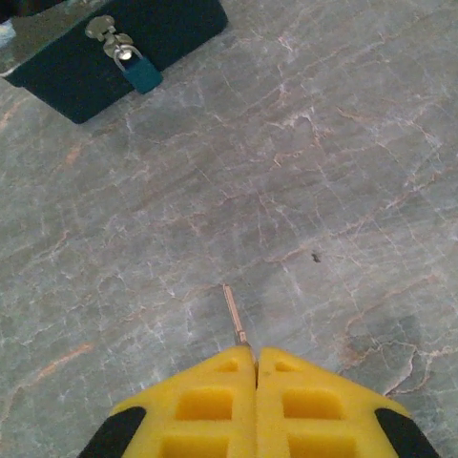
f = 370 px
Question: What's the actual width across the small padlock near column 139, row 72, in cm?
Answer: approximately 2.3 centimetres

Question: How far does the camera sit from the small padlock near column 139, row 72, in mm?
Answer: approximately 305 millimetres

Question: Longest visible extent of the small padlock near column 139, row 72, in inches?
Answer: approximately 1.6 inches

